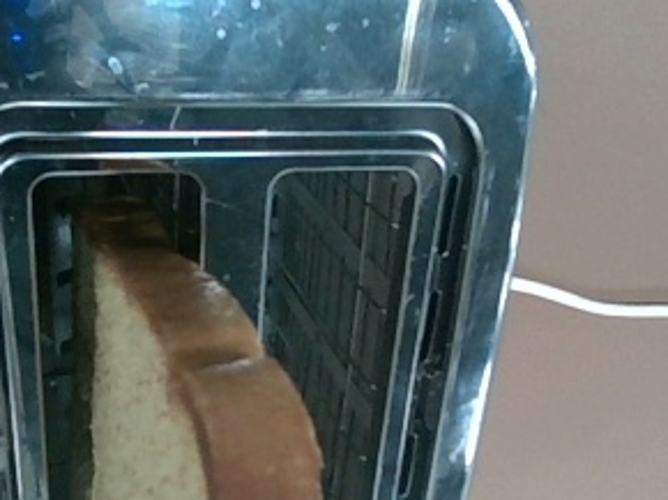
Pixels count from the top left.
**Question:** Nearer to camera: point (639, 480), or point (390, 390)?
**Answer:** Point (390, 390)

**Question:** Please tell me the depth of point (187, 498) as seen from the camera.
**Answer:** Roughly 150 mm

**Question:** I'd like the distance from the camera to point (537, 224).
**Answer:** Roughly 459 mm

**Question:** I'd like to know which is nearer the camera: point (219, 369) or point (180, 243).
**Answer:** Point (219, 369)

